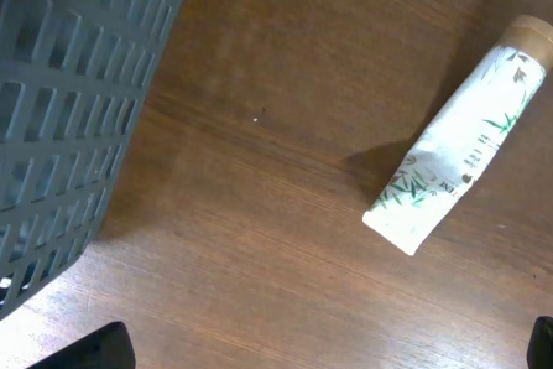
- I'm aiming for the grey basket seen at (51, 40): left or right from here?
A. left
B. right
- A
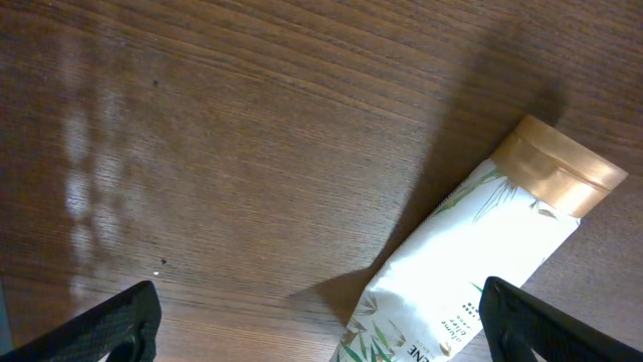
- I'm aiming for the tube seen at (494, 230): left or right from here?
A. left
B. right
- B
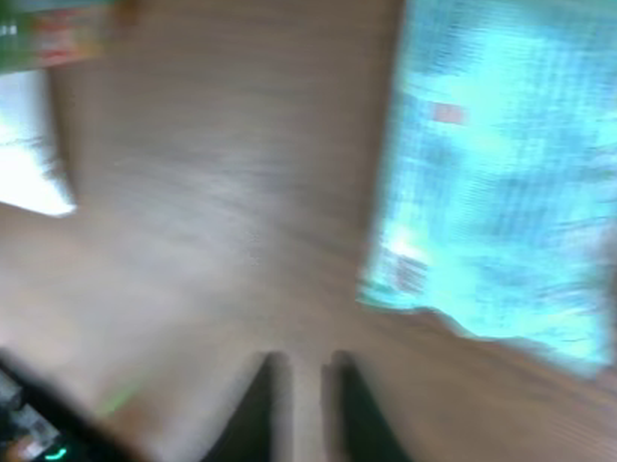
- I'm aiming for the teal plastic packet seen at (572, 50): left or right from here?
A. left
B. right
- B
